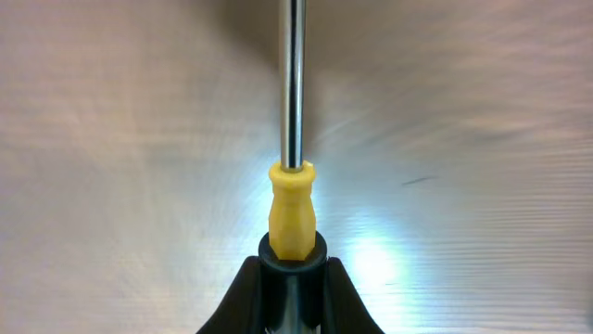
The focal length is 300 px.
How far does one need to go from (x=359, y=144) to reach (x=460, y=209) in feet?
0.291

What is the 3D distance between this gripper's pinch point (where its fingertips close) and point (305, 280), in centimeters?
1.8

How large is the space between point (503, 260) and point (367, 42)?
0.190 meters

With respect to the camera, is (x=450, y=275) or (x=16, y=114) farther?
(x=450, y=275)

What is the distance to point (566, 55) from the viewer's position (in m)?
0.175

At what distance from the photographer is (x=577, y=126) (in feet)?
0.622

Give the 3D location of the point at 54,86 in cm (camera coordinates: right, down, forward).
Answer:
(-14.7, -4.8, 17.9)

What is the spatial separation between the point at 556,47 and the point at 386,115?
0.339 ft

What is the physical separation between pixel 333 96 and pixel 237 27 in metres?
0.067

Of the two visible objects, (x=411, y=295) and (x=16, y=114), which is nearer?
(x=16, y=114)

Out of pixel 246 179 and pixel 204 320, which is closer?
pixel 246 179

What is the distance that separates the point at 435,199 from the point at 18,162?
0.279 metres

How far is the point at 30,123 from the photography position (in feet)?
0.611

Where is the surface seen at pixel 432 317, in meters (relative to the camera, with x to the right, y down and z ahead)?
(0.109, 0.123, 0.243)

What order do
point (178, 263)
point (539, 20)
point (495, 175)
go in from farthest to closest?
point (178, 263), point (495, 175), point (539, 20)

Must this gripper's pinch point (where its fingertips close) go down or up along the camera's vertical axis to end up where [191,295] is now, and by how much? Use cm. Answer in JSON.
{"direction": "down", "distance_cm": 6.6}

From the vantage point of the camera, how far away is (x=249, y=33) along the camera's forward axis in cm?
17.0

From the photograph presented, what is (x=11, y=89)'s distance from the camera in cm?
17.9

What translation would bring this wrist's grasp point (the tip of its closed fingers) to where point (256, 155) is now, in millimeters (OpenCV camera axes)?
(-26, -41, 99)

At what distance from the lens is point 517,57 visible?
17.5cm

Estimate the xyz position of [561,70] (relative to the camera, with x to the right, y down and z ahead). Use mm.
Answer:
(157, -57, 178)

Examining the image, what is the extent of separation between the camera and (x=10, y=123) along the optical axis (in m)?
0.186

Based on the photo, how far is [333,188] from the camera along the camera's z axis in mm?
203

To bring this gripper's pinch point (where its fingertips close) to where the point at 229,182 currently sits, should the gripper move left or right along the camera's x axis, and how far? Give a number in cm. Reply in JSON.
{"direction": "left", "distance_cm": 4.5}

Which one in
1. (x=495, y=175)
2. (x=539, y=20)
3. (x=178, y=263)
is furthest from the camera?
(x=178, y=263)

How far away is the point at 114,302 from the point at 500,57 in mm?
321

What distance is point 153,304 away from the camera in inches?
9.30
